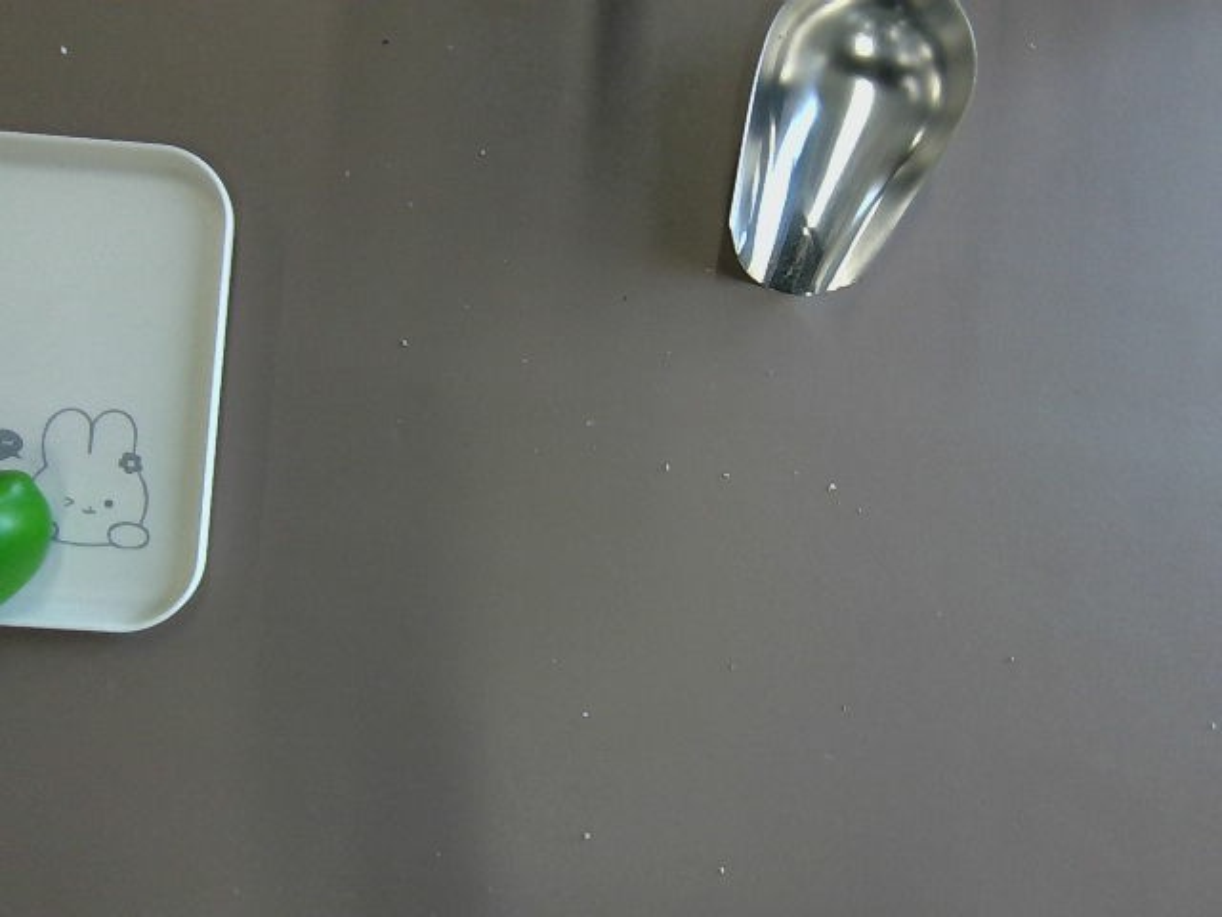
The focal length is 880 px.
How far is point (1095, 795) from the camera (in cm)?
43.2
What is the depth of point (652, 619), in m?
0.42
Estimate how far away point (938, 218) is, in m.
0.44
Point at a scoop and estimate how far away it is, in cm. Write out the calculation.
Position in the image: (863, 81)
Endpoints: (748, 122), (939, 160)
Span in pixels = sqrt((939 - 748)^2 + (160 - 122)^2) = 195 px
Physical span ≈ 9.3 cm
Distance = focal length * physical span / span in pixels = 880 * 9.3 / 195 = 42.0 cm
